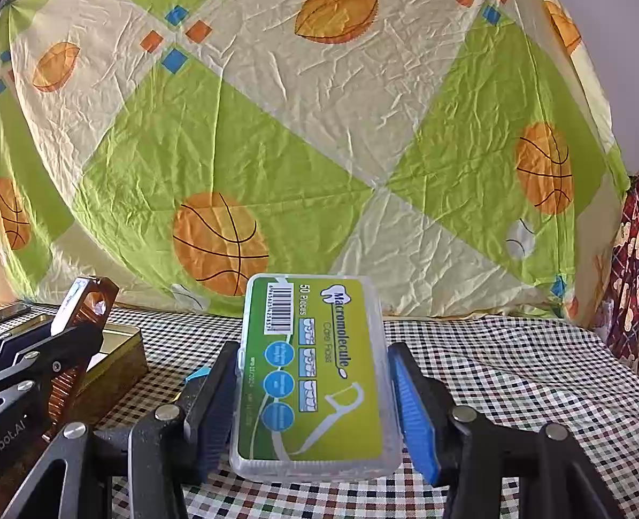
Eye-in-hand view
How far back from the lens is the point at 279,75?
The point at 279,75 sits about 17.1 in away.

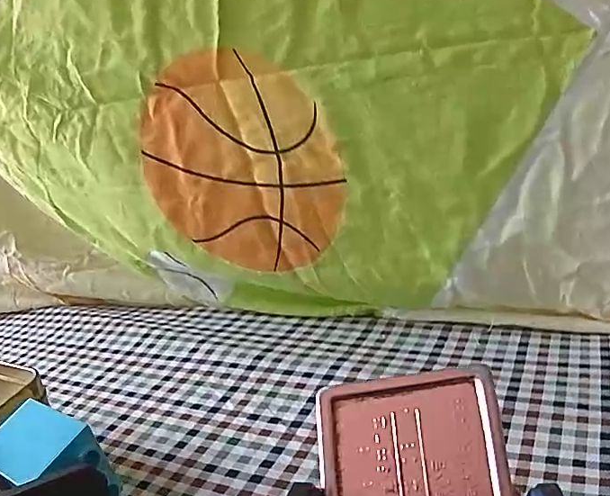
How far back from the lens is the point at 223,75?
The point at 223,75 sits about 14.1 in away.

